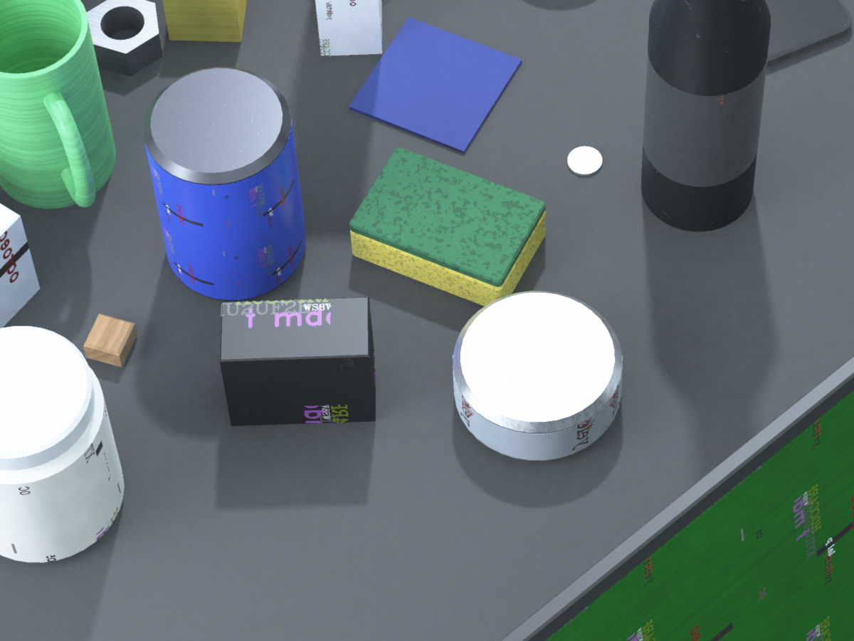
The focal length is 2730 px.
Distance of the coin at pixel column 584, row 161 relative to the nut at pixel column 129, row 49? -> Approximately 0.26 metres
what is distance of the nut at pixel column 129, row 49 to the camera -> Approximately 1.50 metres
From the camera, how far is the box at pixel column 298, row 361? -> Approximately 1.34 metres
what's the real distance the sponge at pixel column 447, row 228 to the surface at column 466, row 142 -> Approximately 0.08 metres
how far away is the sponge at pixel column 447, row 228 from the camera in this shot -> Approximately 1.42 metres
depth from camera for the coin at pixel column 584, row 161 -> Approximately 1.47 metres
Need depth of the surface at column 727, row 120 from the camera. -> Approximately 1.37 metres
